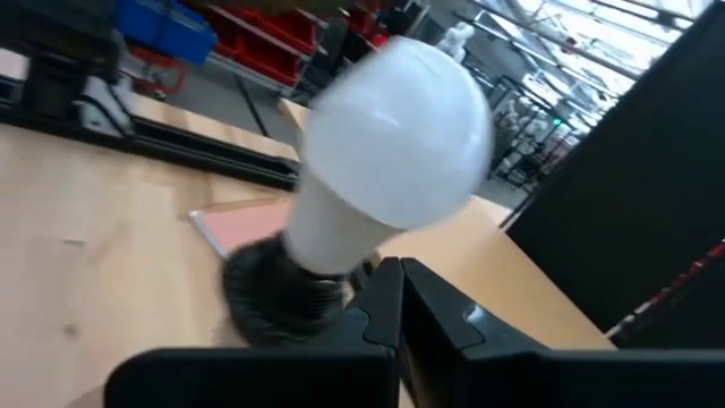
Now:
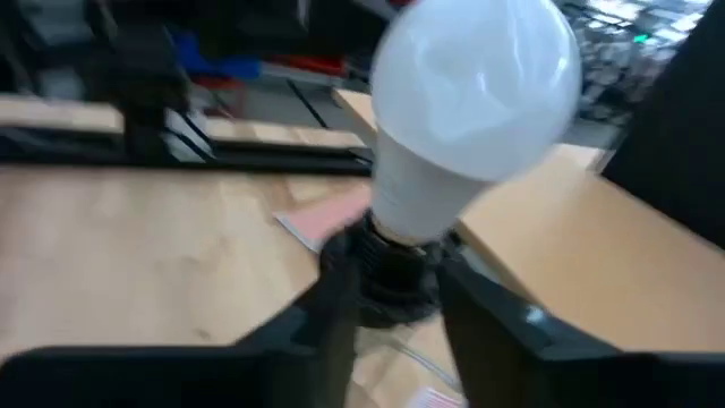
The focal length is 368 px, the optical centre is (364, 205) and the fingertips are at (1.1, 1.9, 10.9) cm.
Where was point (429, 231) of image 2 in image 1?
[338, 266]
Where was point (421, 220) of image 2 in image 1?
[332, 254]
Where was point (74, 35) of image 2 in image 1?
out of view
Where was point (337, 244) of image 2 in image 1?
[244, 258]
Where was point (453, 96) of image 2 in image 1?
[379, 150]
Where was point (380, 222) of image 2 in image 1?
[291, 248]
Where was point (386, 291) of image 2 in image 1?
[282, 316]
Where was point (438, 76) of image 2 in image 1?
[370, 130]
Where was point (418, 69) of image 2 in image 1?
[354, 121]
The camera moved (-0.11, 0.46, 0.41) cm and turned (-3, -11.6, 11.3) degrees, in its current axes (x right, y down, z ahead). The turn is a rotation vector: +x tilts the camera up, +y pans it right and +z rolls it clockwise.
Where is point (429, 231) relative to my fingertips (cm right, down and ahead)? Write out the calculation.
Same point in image 1: (338, 266)
Lens distortion: small
Without the rotation = (338, 266) rotated by (3, 11.6, -11.3) degrees = (423, 243)
Disparity in y = 243 - 231 = 12 px
Pixels from centre = 243 - 205 = 38 px
Depth = (focal length × move down - pixels from centre × move ahead) / disparity = (368 × 0.46 - 38 × 0.41) / 12 = (169.28 - 15.58) / 12 = 153.7 / 12 = 12.8 cm
Right of the camera = (x - centre x) × depth / focal length = (429 - 364) × 12.8 / 368 = 2.3 cm
Down from the camera = (y - centre y) × depth / focal length = (231 - 205) × 12.8 / 368 = 0.9 cm
Offset = (right, down, depth) - fingertips = (2.3, 0.9, 12.8) - (1.1, 1.9, 10.9) = (1.2, -1.0, 1.9) cm
Between the fingers? no
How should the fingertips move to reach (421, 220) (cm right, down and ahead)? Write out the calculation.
Same point in image 1: (332, 254)
Lens distortion: small
Without the rotation = (332, 254) rotated by (3, 11.6, -11.3) degrees = (415, 233)
Disparity in y = 233 - 220 = 13 px
Pixels from centre = 233 - 205 = 28 px
Depth = (focal length × move down - pixels from centre × move ahead) / disparity = (368 × 0.46 - 28 × 0.41) / 13 = (169.28 - 11.48) / 13 = 157.8 / 13 = 12.1 cm
Right of the camera = (x - centre x) × depth / focal length = (421 - 364) × 12.1 / 368 = 1.9 cm
Down from the camera = (y - centre y) × depth / focal length = (220 - 205) × 12.1 / 368 = 0.5 cm
Offset = (right, down, depth) - fingertips = (1.9, 0.5, 12.1) - (1.1, 1.9, 10.9) = (0.8, -1.4, 1.2) cm
Between the fingers? no
